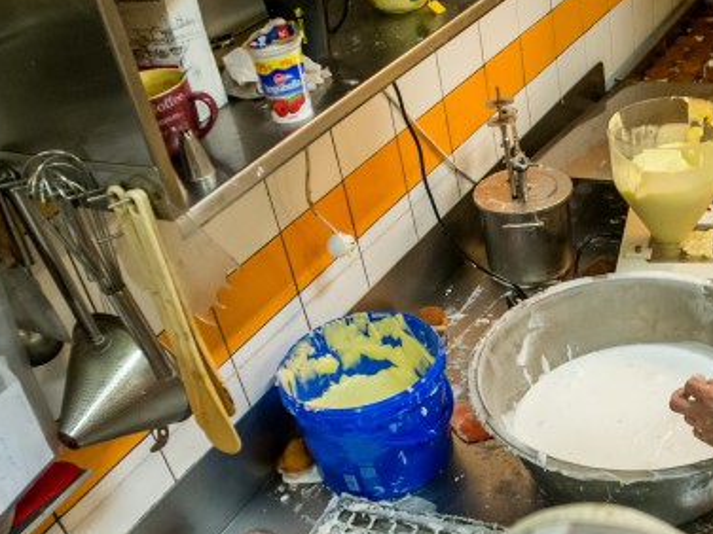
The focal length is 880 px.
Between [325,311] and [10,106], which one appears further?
[325,311]

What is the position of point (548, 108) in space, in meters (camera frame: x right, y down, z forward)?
(0.52, -0.40, 2.33)

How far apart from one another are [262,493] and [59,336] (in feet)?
1.66

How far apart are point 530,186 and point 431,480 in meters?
0.68

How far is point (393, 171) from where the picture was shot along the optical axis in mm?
1843

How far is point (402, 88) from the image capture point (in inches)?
72.1

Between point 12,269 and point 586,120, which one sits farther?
point 586,120

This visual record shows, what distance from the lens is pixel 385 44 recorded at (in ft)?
4.60

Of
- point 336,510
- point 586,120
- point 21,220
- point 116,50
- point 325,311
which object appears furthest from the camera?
point 586,120

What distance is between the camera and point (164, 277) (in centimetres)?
108

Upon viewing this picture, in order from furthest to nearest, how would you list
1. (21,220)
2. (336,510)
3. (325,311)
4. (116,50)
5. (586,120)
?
(586,120)
(325,311)
(336,510)
(21,220)
(116,50)

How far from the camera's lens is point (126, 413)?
1.20 metres

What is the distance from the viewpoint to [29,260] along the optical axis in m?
1.21

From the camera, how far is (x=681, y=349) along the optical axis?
1507mm

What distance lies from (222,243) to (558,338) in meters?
0.60

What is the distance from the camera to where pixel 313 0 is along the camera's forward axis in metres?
1.36

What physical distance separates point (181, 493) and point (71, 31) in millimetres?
755

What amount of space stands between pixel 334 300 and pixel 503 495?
0.51 metres

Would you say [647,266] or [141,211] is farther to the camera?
[647,266]

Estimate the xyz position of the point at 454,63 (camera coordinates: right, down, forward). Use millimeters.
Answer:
(224, -428, 1964)

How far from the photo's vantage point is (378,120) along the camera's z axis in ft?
5.89

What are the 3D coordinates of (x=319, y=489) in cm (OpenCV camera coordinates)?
(-6, 40, 154)

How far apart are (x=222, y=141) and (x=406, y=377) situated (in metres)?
0.55
